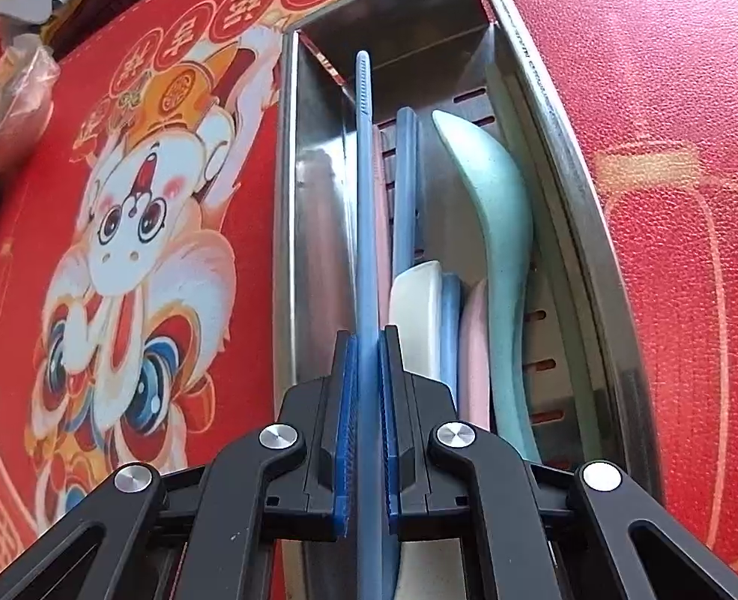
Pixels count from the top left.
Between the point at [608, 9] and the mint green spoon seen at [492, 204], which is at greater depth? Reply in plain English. I think the point at [608, 9].
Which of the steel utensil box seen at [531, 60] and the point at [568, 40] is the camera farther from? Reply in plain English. Farther: the point at [568, 40]
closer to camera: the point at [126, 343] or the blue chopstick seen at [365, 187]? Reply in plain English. That would be the blue chopstick seen at [365, 187].
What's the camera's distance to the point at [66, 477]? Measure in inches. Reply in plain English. About 9.1 in from the camera.
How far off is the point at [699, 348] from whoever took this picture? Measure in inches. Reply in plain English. Approximately 4.4 in.
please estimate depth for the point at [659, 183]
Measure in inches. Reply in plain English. Close to 5.1 in.
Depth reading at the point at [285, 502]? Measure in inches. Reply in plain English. 2.8 in.
